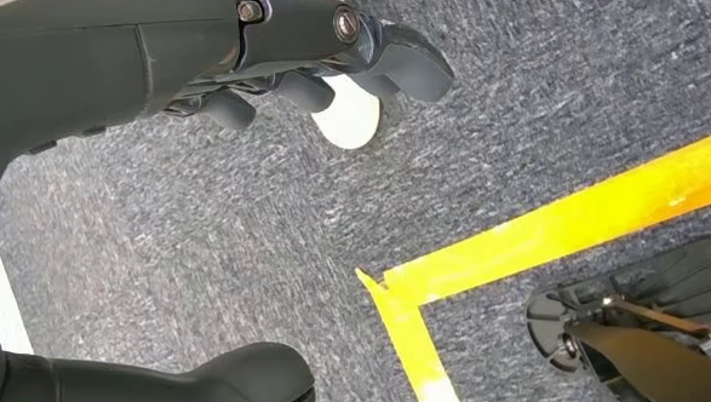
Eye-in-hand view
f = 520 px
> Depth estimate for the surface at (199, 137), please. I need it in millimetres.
Looks like 854 millimetres.
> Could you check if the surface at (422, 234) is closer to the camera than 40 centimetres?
No.
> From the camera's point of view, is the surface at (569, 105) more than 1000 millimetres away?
No.
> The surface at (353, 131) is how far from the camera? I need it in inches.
Looks like 27.7 inches.
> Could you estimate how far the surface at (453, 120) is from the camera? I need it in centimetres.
Estimated at 64.9 centimetres.
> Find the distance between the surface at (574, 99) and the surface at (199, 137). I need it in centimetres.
They're about 56.3 centimetres apart.
